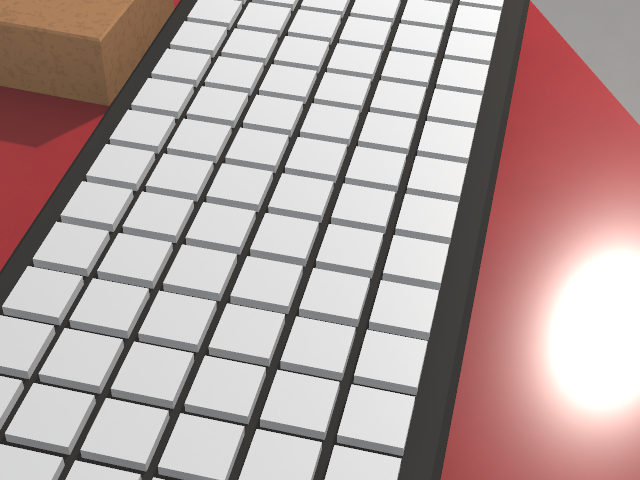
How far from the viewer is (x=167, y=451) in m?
0.250

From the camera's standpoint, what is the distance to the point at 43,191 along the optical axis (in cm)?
34.7

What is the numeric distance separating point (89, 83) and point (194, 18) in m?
0.047

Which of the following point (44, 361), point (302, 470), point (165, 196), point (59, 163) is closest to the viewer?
point (302, 470)

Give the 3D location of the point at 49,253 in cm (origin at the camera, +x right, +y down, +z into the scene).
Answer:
(-7.5, 0.4, 29.9)

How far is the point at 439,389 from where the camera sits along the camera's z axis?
0.270 meters

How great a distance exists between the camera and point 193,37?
1.257 ft

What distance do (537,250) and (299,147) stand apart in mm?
80

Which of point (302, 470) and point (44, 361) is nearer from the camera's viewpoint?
point (302, 470)

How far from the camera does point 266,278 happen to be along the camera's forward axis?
11.55 inches

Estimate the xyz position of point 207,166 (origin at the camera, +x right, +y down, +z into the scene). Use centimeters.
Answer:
(-3.4, -2.2, 32.9)

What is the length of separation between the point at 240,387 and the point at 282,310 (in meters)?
0.030

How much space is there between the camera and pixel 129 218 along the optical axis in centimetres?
31.1

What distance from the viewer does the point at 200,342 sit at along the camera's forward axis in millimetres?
278

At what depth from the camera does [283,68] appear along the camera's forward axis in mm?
370

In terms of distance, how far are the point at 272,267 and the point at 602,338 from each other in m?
0.096

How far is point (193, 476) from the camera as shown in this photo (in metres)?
0.246

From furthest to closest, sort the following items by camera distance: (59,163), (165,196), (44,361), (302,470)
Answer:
(59,163) → (165,196) → (44,361) → (302,470)

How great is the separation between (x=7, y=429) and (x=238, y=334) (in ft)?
0.201

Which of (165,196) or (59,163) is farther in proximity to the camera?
(59,163)

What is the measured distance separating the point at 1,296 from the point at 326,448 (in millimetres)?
100

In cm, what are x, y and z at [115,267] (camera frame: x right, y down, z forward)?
(-5.6, 0.8, 29.5)
